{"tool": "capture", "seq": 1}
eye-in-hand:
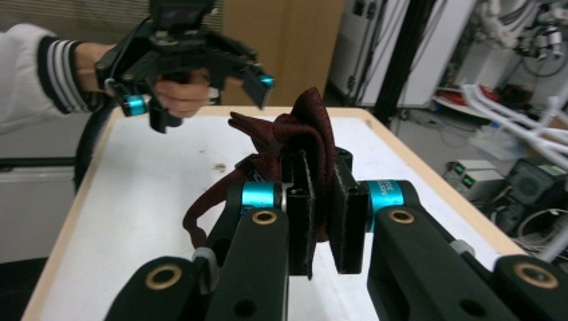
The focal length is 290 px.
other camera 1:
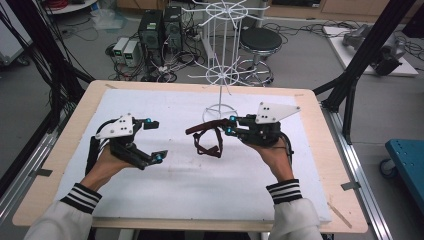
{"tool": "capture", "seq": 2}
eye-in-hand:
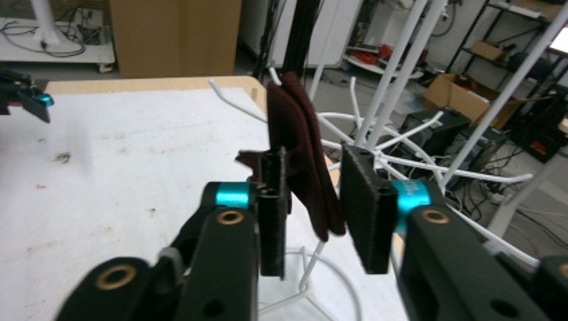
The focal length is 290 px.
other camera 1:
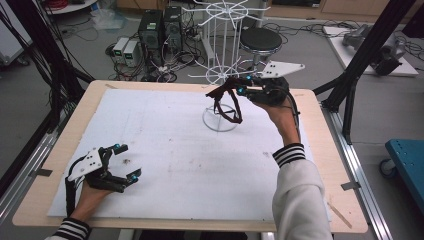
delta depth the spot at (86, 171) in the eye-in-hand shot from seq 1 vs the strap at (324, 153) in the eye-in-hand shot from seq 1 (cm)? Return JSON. {"value_cm": 30.9}
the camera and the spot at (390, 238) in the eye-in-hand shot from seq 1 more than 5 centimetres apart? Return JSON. {"value": true}
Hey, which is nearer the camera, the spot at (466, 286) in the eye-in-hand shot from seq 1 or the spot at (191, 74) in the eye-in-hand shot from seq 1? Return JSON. {"value": "spot at (466, 286) in the eye-in-hand shot from seq 1"}
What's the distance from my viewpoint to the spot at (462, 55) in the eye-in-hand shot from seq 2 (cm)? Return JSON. {"value_cm": 297.1}
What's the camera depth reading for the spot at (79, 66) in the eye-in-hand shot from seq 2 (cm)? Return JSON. {"value_cm": 184.8}
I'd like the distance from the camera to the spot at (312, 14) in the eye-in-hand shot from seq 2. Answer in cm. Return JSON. {"value_cm": 131.7}
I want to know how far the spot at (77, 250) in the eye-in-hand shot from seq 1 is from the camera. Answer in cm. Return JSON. {"value_cm": 29.9}
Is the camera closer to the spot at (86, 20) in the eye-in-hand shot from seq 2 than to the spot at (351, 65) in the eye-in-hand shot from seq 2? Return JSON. {"value": true}
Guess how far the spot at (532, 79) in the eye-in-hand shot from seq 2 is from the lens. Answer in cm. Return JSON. {"value_cm": 246.4}
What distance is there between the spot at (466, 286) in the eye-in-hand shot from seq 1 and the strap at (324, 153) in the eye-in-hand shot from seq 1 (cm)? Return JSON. {"value_cm": 5.9}
